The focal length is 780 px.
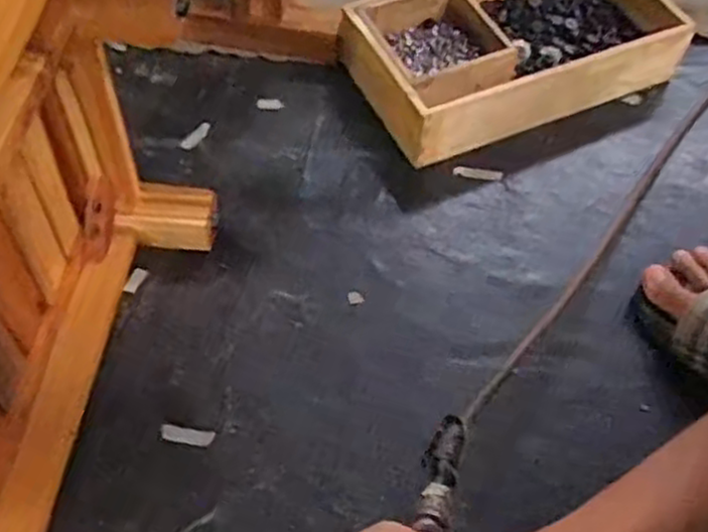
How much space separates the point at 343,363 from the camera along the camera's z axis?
0.721 metres

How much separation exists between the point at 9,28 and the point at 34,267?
235 mm

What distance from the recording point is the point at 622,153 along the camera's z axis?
902 mm

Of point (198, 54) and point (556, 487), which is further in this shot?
point (198, 54)

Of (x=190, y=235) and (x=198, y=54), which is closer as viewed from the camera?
(x=190, y=235)

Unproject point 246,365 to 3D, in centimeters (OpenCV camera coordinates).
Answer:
(-9.8, 9.0, 71.5)

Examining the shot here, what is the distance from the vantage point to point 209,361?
72.2 cm

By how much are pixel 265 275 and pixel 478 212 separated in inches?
9.42

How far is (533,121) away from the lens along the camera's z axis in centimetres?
88.1

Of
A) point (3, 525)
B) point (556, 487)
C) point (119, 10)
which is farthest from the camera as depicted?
point (556, 487)

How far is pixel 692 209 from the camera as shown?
2.766 ft

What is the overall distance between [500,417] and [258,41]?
53.4 centimetres

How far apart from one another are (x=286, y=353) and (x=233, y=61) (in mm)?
414

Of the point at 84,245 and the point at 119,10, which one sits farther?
the point at 84,245

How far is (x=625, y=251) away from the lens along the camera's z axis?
2.640 feet

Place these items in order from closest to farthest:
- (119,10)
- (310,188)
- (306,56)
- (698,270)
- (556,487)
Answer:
(119,10) < (556,487) < (698,270) < (310,188) < (306,56)

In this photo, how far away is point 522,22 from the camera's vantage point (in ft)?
3.183

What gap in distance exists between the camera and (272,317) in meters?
0.740

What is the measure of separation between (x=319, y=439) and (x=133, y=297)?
0.231 m

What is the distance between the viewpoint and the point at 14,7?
50.1cm

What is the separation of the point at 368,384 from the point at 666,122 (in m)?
0.530

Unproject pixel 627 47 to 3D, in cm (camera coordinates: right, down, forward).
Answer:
(30.5, -24.3, 86.1)

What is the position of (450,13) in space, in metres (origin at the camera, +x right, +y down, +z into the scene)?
(0.116, -0.304, 0.930)
